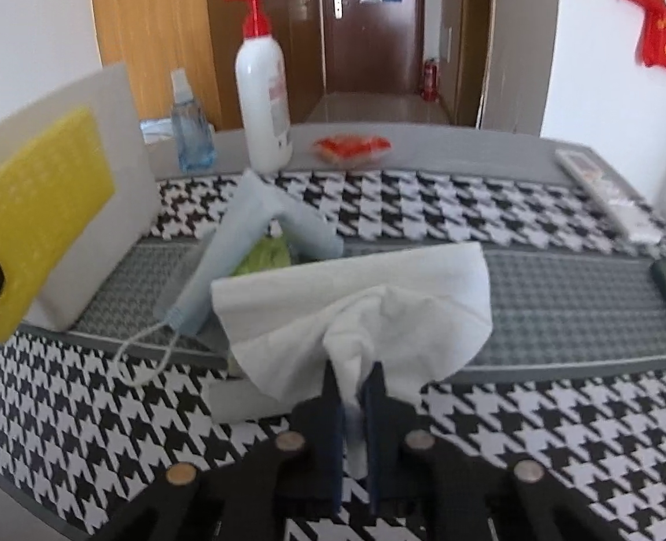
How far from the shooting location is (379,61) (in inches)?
125.37

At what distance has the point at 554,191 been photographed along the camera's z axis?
1.051 feet

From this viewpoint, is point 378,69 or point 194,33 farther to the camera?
point 378,69

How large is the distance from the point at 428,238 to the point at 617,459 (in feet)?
0.668

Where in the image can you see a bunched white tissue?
[369,304]

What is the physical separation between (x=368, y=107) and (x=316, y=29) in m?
0.976

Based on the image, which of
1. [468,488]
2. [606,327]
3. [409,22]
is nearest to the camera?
[468,488]

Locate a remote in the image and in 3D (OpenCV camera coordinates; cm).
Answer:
(606, 194), at (28.3, -8.3, 28.2)

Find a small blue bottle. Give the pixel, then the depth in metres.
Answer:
(190,130), 0.368 metres

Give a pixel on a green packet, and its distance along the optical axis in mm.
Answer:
(265,254), 190 mm

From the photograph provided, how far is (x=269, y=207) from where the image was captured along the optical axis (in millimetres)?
167

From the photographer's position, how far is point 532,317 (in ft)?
0.651

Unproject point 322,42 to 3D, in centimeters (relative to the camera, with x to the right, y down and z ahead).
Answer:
(-13.8, -234.7, 310.6)

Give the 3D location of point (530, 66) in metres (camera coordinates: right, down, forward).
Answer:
(0.772, -0.828, 1.081)

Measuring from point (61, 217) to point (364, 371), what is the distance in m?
0.154

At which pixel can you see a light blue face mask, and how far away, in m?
[236,246], 0.169 m

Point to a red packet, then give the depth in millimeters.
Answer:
(352, 147), 352 millimeters

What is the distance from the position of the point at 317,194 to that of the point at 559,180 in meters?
0.276

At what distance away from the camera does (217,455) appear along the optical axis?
0.148 m

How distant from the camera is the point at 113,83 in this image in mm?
219

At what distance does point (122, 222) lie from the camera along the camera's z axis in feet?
0.869

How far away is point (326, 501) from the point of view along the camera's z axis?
6.4cm

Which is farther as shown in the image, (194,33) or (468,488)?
(194,33)
